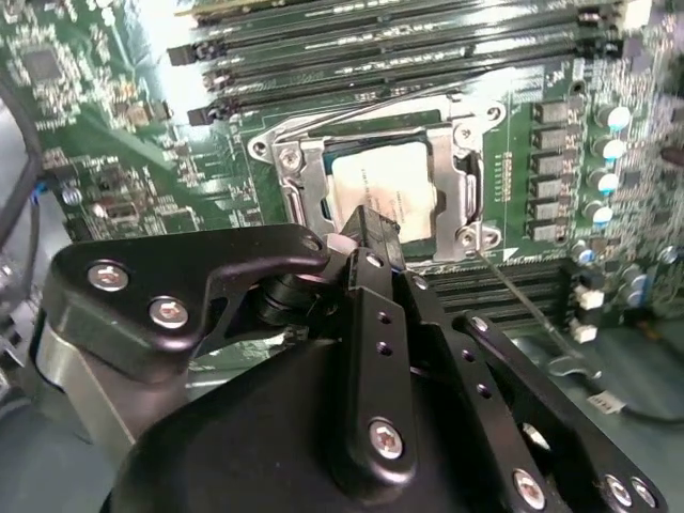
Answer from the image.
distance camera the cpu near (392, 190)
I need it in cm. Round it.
18
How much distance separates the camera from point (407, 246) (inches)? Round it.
8
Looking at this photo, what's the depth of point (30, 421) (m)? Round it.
0.23
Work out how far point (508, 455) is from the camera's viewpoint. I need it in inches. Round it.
3
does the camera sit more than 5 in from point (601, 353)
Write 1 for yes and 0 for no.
1
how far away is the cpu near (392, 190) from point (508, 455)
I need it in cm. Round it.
12
